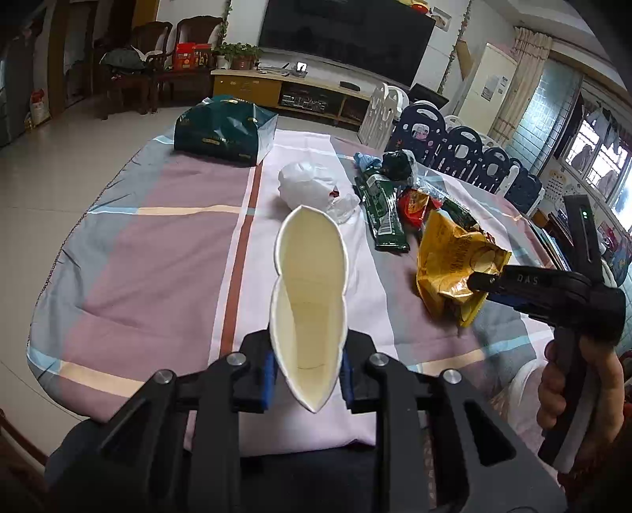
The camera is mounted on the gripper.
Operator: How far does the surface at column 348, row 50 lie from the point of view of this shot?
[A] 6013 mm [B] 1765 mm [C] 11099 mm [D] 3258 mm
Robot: B
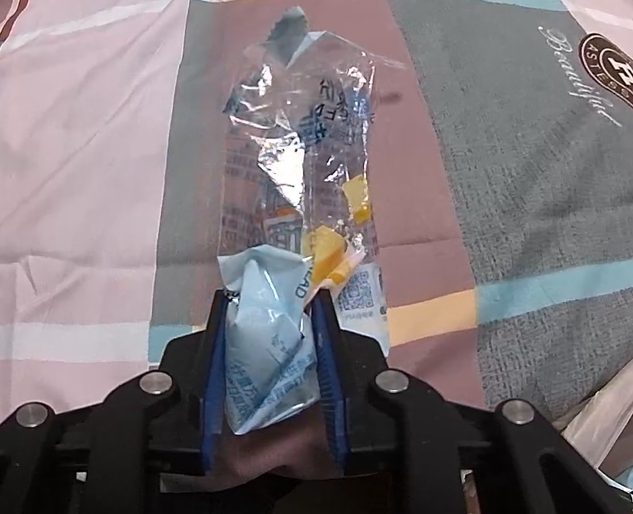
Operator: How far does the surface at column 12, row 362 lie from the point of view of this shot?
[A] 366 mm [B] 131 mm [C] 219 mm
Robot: B
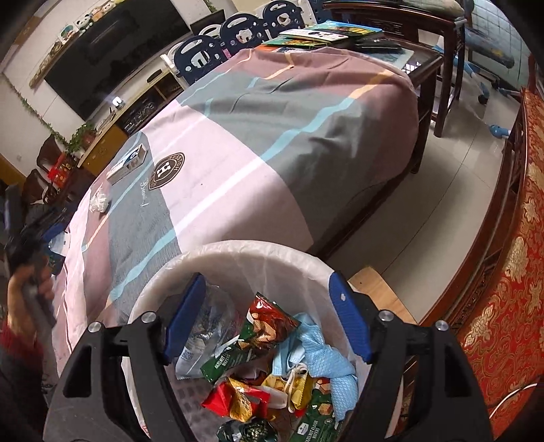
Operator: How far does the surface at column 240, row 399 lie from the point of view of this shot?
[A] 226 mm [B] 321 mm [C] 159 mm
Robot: C
